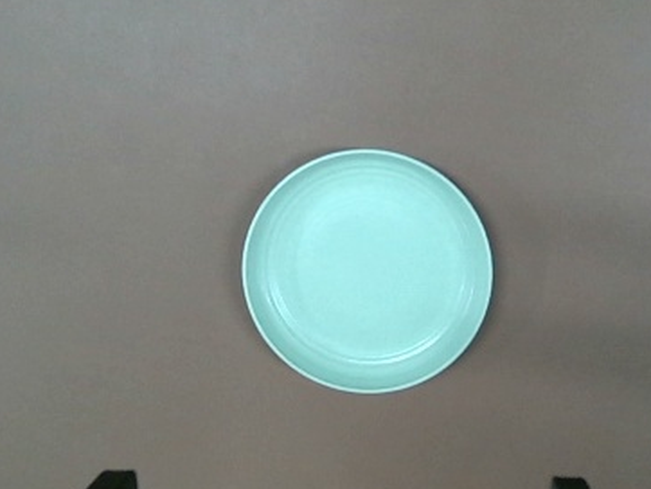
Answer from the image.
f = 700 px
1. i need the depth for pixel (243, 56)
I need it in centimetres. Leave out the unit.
55.9
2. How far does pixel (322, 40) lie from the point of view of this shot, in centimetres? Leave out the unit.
54.9
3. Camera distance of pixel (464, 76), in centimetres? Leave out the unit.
54.1
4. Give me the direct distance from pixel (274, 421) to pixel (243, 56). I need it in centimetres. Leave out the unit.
31.0
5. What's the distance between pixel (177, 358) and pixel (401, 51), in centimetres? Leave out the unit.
32.1
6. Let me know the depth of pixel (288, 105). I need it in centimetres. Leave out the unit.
56.2
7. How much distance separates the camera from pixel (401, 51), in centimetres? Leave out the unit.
54.3
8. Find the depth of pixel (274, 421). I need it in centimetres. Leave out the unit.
61.7
